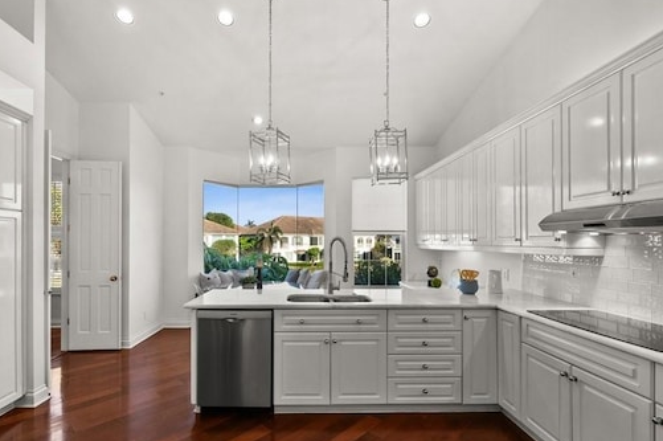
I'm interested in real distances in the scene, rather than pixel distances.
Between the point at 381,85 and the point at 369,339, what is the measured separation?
11.4 feet

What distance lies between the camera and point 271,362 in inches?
117

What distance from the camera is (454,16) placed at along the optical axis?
4.08m

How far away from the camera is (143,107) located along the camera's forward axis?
17.1 ft

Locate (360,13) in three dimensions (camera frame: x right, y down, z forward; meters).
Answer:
(0.28, -2.12, 3.98)

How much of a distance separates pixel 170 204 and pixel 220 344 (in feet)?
13.1

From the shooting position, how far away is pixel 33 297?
3053mm

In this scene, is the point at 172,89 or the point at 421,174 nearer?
the point at 172,89

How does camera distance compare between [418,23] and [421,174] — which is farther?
[421,174]

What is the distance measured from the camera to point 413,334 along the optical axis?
3111mm

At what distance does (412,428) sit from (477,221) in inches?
89.4

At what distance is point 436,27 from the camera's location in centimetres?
420

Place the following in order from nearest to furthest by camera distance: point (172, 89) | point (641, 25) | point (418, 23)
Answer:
1. point (641, 25)
2. point (418, 23)
3. point (172, 89)

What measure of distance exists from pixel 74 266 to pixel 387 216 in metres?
4.69

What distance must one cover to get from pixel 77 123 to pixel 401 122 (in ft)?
15.3

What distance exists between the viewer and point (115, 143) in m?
4.98

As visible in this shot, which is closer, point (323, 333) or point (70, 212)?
point (323, 333)

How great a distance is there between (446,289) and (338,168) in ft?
9.70

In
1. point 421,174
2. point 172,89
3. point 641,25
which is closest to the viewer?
point 641,25

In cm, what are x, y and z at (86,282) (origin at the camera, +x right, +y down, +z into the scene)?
(-328, 84, 465)

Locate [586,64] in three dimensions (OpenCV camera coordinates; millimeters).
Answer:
(2111, -1285, 3333)

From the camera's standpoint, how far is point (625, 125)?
2359 mm

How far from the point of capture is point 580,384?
7.42 ft
